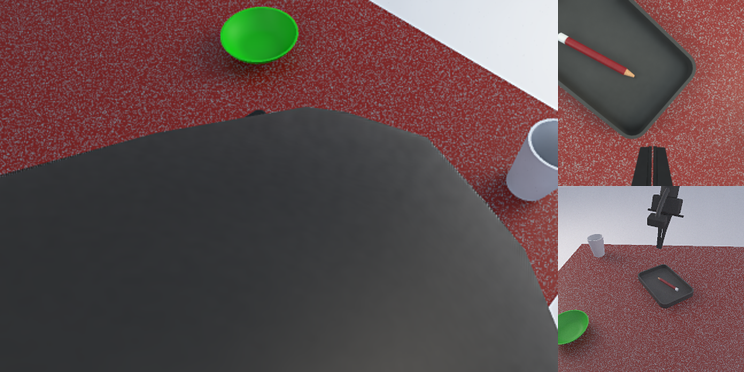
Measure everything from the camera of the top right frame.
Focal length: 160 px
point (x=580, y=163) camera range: 8.2 inches
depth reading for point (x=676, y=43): 7.5 inches
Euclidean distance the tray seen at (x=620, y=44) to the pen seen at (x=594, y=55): 1.3 inches
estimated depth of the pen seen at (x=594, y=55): 7.4 inches
